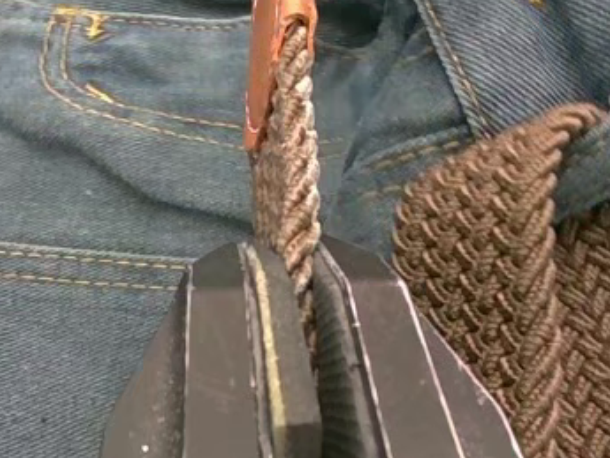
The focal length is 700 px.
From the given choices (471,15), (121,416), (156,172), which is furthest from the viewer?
(156,172)

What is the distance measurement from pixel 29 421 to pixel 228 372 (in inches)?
4.59

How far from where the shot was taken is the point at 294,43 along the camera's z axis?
0.320 feet

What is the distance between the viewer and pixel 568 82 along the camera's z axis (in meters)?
0.12

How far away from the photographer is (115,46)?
206 mm

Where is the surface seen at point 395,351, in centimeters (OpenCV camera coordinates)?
(0.9, 1.2, 6.8)

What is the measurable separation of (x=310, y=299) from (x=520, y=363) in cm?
3.5

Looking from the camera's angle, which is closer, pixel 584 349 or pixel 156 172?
pixel 584 349

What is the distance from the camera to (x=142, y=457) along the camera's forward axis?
59 mm

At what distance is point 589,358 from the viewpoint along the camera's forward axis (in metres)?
0.10

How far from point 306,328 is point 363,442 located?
0.02 m

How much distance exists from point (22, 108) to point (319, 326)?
150 millimetres

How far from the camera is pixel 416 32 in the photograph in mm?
154

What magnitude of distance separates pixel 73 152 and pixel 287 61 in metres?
0.11

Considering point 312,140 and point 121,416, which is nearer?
point 121,416

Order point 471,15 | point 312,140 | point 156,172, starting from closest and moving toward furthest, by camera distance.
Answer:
point 312,140 < point 471,15 < point 156,172

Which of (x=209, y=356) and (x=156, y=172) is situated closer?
(x=209, y=356)

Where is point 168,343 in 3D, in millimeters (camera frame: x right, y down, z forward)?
(-14, 12, 70)

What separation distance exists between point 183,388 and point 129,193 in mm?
131

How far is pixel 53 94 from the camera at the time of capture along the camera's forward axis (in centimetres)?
19.7

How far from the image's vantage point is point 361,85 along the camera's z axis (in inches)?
7.83

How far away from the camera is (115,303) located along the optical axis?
175 millimetres

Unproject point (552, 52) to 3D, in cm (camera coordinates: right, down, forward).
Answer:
(4.3, -3.1, 12.5)
